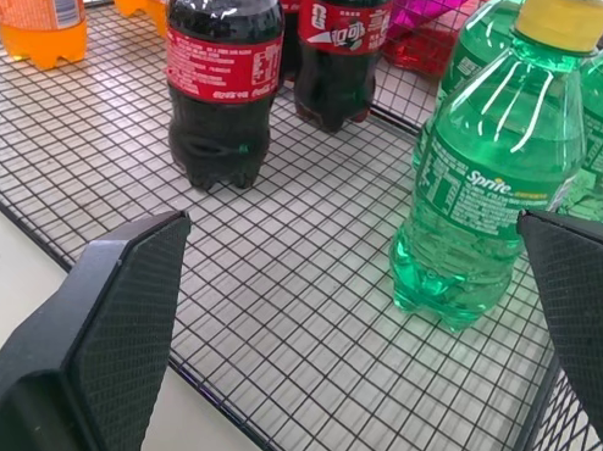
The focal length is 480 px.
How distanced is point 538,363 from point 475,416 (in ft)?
0.173

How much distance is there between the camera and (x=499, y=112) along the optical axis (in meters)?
0.183

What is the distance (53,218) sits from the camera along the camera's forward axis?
0.279 m

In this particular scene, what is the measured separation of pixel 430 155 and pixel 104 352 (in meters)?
0.169

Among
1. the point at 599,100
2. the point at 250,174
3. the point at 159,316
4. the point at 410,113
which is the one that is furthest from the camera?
the point at 410,113

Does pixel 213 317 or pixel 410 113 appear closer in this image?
pixel 213 317

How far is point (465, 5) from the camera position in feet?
1.541

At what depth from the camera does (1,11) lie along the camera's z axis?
1.124 feet

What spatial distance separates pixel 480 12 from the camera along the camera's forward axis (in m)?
0.273

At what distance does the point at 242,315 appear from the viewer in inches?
9.94

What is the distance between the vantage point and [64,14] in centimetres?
35.7

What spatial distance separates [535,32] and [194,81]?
0.170 meters

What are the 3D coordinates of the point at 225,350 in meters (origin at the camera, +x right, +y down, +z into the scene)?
(-0.037, 0.061, 0.237)

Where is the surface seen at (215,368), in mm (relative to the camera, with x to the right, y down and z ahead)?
(-40, 67, 230)

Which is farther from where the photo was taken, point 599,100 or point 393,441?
point 599,100

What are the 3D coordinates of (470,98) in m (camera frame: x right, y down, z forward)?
(0.067, -0.051, 0.188)

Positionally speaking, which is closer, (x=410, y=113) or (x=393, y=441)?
(x=393, y=441)

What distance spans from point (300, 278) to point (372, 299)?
4.2 cm

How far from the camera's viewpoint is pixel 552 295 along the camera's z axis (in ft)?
0.301

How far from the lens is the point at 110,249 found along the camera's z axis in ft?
0.256

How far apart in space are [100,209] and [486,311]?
0.228 m

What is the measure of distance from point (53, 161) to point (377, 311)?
22.7 cm

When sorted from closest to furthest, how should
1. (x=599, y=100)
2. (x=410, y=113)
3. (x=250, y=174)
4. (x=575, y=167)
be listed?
1. (x=575, y=167)
2. (x=599, y=100)
3. (x=250, y=174)
4. (x=410, y=113)
